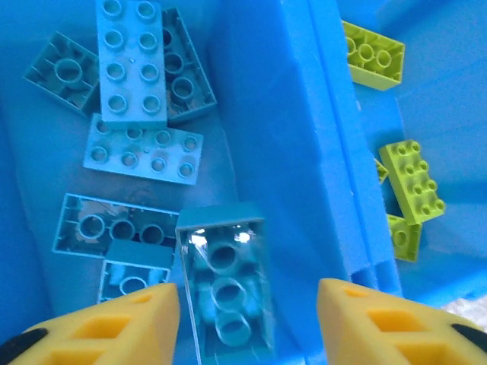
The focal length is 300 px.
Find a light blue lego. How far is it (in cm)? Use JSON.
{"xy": [65, 68], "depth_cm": 17.0}
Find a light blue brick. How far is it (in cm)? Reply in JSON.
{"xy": [131, 47], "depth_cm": 15.2}
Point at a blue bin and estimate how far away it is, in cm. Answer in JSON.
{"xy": [291, 146], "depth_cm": 12.1}
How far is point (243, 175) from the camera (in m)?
0.19
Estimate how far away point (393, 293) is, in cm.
10.9
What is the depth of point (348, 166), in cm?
10.7
